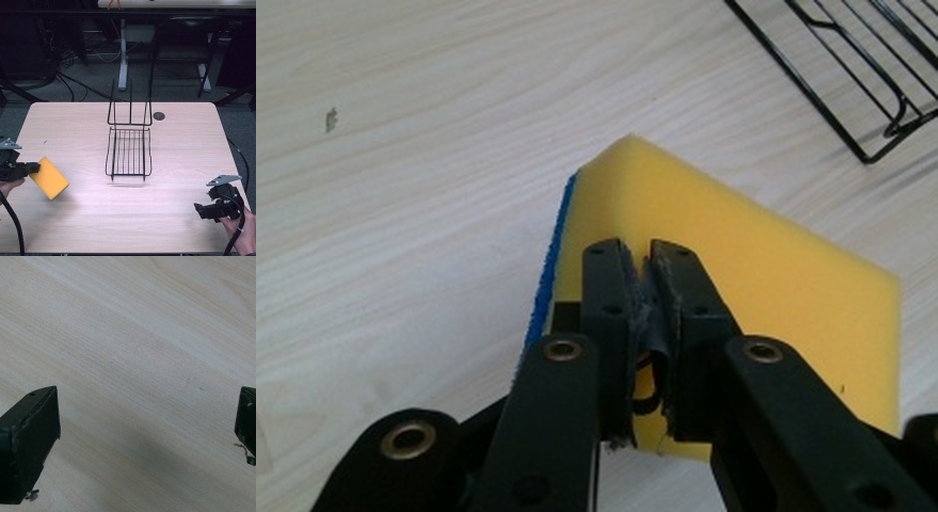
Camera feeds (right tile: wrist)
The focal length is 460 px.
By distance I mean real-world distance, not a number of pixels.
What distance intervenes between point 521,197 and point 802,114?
184mm

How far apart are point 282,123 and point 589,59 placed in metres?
0.18

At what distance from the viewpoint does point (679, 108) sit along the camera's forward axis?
0.917 ft

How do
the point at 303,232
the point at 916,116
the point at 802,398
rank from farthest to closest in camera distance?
the point at 916,116 → the point at 303,232 → the point at 802,398

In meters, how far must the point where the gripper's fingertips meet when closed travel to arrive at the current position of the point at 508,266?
0.13

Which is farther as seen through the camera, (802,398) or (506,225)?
(506,225)

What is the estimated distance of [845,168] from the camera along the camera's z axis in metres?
0.28

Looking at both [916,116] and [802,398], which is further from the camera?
[916,116]

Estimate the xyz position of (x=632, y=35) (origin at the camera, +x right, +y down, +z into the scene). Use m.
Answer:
(0.023, -0.142, 0.297)

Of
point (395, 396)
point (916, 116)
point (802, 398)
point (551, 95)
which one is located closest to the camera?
point (802, 398)

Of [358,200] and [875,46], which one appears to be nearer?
[358,200]

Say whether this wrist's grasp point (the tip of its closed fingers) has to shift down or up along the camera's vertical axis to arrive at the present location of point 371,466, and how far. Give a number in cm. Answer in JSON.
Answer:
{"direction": "down", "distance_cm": 1.8}

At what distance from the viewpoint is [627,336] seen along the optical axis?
0.08 metres

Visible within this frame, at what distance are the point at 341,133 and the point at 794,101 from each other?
0.27 meters

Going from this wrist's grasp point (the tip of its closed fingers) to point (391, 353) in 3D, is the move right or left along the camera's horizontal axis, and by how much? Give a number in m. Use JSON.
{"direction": "left", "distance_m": 0.103}

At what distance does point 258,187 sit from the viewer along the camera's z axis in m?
0.23

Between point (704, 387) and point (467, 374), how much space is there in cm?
15.4

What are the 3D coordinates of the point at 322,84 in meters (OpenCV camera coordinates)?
(-0.154, -0.096, 0.258)

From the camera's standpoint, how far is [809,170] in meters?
0.27

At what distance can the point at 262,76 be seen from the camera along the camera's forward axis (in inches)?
10.08

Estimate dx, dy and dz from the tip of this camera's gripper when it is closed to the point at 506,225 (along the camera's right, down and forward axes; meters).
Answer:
(-0.056, -0.023, 0.125)

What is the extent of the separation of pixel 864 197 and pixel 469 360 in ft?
0.78

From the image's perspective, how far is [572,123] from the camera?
0.875ft

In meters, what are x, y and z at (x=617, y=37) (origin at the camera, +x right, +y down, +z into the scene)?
(0.013, -0.140, 0.296)

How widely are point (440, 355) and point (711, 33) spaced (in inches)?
10.28

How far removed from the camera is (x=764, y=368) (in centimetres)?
6.8

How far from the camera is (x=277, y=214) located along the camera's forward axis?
227 millimetres
